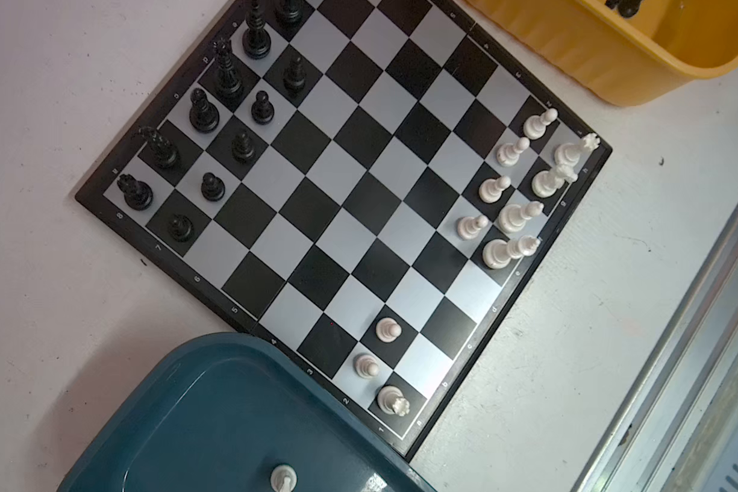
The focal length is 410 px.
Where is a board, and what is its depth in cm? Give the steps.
Location: (327, 246)
Opposite edges: (197, 44), (513, 301)
Size in the image = √((513 - 197)² + (301 - 44)²) = 407 px
Real size ≈ 28.3 cm
Depth = focal length · real size / size in the image = 410 · 28.3 / 407 = 28.5 cm
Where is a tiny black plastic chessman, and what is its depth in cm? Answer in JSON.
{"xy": [202, 113], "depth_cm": 26.4}
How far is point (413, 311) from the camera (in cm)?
29.0
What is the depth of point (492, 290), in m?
0.298
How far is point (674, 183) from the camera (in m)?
0.341
